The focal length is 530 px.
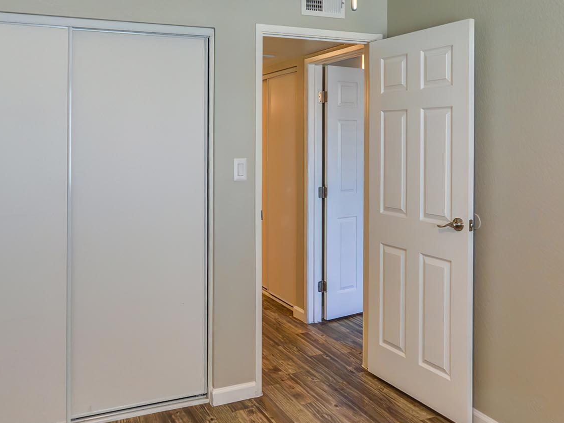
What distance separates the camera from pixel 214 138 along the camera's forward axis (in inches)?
109

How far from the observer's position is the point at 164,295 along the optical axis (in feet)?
9.02

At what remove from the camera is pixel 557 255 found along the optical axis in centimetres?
233

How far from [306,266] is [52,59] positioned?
2495mm

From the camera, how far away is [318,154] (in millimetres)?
4159

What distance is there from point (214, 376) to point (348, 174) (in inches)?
80.1

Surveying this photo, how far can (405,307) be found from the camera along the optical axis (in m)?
3.00

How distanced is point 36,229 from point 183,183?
29.8 inches

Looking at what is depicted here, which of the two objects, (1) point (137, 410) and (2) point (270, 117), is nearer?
(1) point (137, 410)

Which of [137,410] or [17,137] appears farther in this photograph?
[137,410]

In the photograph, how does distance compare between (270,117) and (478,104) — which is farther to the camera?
(270,117)

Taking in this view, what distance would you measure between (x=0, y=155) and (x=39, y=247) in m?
0.46

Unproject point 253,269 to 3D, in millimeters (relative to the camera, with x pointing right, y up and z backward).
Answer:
(-168, -315, -2939)

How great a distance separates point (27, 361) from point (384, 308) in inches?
75.7

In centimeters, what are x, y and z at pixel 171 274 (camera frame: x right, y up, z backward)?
(-59, -32, -276)

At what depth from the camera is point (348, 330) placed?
4.13m

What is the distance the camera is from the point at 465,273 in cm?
263

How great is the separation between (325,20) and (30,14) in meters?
1.56

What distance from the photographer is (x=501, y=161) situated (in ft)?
8.35

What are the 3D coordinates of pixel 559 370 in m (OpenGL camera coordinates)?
(1.13, -0.65, -2.35)

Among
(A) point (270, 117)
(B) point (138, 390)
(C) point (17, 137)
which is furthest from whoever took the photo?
(A) point (270, 117)

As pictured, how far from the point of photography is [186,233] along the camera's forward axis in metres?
2.78

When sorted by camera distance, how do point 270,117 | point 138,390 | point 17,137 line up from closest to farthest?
point 17,137 < point 138,390 < point 270,117
